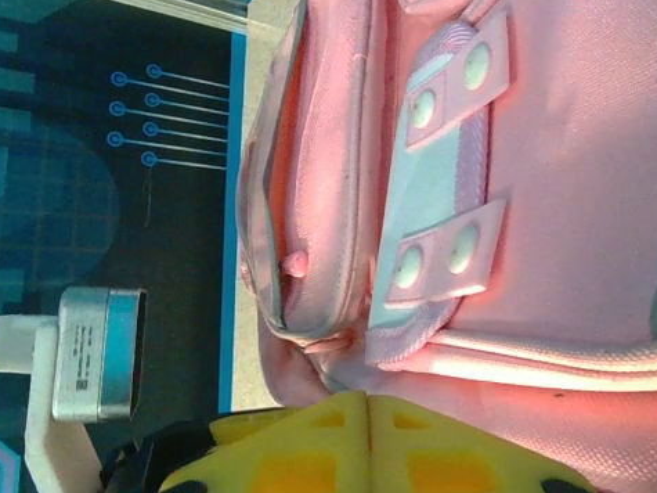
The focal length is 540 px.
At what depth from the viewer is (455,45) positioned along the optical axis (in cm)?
19.7

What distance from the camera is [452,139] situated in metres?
0.196

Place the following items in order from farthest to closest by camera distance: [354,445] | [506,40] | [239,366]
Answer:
[239,366] → [506,40] → [354,445]

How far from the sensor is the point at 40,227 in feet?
1.992

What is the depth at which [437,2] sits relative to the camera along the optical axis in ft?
0.673

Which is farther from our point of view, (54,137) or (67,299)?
(54,137)

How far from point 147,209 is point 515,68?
562mm

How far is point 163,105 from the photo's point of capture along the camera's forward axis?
67.5 cm

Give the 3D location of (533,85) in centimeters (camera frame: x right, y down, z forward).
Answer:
(6.6, -5.2, 16.7)

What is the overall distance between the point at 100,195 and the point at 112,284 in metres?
0.103

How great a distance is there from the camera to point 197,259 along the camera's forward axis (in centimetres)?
69.0

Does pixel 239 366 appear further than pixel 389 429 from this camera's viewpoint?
Yes

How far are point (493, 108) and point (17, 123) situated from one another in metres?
0.581

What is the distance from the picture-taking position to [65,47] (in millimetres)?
625

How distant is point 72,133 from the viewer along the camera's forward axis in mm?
625

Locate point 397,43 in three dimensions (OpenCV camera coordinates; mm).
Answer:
(32, -93, 242)

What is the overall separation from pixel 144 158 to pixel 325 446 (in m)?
0.642

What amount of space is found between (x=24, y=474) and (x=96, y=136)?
36.9cm

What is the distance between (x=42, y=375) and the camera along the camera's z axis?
0.593ft

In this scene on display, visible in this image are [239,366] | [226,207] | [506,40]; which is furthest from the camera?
[226,207]

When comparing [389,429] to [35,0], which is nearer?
[389,429]

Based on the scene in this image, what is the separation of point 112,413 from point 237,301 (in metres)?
0.446

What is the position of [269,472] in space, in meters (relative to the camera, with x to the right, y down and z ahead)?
(-0.008, 0.030, 0.073)
